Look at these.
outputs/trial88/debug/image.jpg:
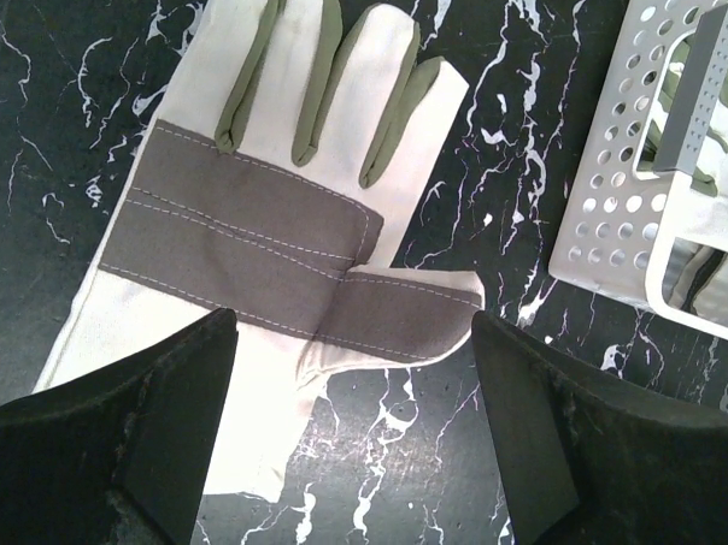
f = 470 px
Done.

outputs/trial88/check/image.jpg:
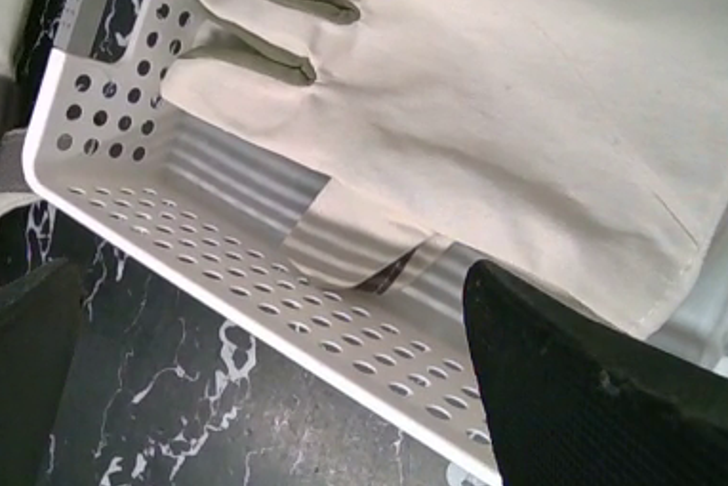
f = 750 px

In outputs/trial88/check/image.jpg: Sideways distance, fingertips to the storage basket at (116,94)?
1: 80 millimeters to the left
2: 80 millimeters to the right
1: 80 millimeters to the left

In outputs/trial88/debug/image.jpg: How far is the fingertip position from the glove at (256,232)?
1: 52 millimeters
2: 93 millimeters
2: 93 millimeters

